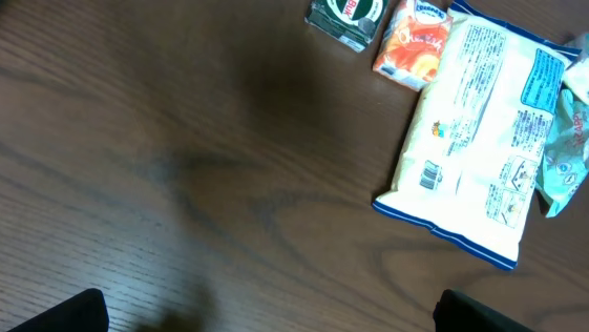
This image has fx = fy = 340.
end effector lateral offset to the mint packet at (574,138) - right: 30 cm
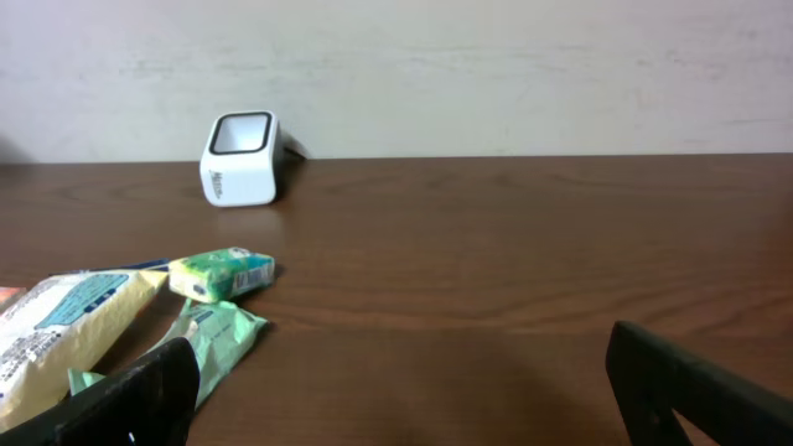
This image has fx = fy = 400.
end effector lateral offset to the mint packet at (218,327) - left: 13 cm
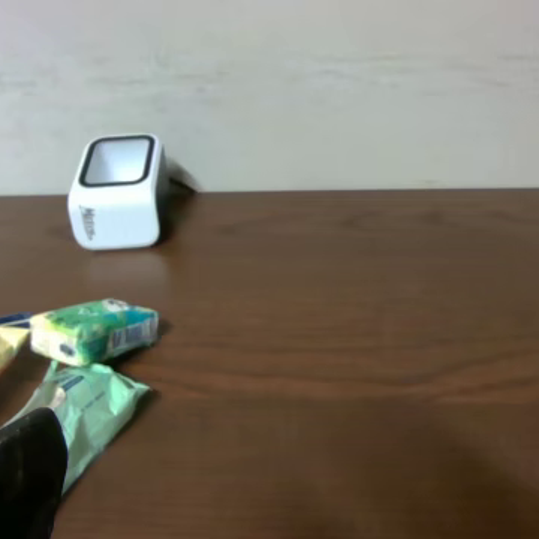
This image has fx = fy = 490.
end effector lateral offset to the mint packet at (90,396) - left: 13 cm
